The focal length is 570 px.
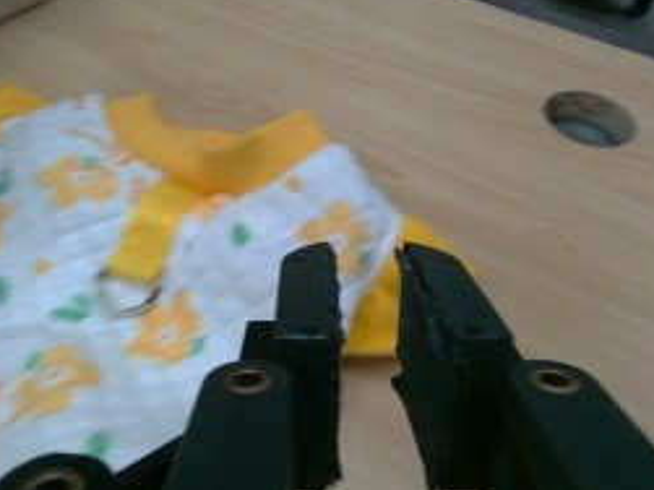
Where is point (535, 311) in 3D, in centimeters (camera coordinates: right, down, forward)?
(8.2, 2.6, 22.5)

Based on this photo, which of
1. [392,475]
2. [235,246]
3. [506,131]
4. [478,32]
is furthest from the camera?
[478,32]

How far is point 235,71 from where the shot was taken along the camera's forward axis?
324 millimetres

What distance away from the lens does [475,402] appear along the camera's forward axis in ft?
0.238

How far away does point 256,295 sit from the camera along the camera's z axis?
0.196 m

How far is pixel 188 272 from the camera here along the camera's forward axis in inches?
8.14

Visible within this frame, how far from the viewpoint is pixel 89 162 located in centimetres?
23.4

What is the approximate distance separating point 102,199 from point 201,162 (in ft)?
0.137

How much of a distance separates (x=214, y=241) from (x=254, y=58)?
16.6 centimetres

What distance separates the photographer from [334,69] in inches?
12.98

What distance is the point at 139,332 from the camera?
7.85 inches

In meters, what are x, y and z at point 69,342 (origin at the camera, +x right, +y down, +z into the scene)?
(-0.090, 0.034, 0.194)

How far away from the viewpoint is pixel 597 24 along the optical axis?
148.9 cm

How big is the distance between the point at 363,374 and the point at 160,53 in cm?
23.3

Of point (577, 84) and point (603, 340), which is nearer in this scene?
point (603, 340)

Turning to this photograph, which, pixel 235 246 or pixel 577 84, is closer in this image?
pixel 235 246

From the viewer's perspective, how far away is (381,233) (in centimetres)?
20.7

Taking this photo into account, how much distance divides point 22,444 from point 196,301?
7.0 centimetres

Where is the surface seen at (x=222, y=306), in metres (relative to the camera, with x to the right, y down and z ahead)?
(-0.037, 0.022, 0.199)

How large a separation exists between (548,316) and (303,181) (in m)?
0.110

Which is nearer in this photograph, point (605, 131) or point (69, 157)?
point (69, 157)

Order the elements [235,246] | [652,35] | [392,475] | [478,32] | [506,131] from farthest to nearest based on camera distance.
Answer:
[652,35] > [478,32] > [506,131] > [235,246] > [392,475]

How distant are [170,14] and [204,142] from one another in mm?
164
